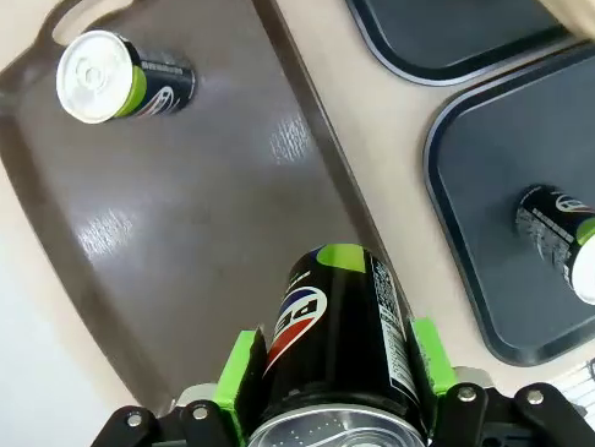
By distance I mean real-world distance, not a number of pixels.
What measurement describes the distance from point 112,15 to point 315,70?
0.179 meters

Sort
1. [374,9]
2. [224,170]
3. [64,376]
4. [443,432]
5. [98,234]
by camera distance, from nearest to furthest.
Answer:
[443,432]
[374,9]
[224,170]
[98,234]
[64,376]

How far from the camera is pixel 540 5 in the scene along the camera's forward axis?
28.6 cm

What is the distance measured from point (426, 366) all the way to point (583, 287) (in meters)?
0.166

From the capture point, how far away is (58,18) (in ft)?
1.006

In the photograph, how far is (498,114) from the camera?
31.7 cm

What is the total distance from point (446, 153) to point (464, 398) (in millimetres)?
251

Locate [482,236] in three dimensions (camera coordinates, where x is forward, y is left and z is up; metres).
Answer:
(0.348, -0.154, -0.012)

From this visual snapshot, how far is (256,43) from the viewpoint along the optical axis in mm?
319

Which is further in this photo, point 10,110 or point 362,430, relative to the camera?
point 10,110

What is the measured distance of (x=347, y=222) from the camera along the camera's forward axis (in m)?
0.354

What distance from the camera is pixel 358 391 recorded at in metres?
0.120

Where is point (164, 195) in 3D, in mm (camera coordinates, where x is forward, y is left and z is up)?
(365, 113, 23)

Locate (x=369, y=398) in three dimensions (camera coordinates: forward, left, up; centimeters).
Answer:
(11.7, -2.0, -4.9)

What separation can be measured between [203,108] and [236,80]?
1.37 inches

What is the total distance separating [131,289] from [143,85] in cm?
22.6

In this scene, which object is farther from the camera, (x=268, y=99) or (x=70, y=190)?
(x=70, y=190)

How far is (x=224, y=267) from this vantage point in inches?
14.93

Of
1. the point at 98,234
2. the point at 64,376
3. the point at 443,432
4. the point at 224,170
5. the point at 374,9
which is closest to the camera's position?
the point at 443,432

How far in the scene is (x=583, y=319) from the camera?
360mm

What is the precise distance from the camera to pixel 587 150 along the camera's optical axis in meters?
0.315

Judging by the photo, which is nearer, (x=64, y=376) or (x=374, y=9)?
(x=374, y=9)

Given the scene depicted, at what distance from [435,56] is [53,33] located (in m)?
0.318
